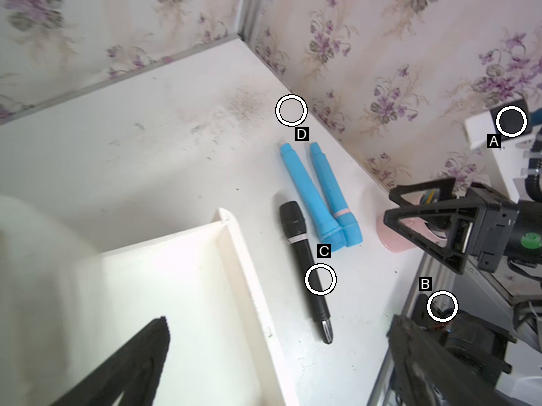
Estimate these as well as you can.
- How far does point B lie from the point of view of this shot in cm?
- 50.8 centimetres
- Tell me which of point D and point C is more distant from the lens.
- Point D
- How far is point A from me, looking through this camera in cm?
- 20.6 centimetres
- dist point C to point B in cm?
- 31.8 centimetres
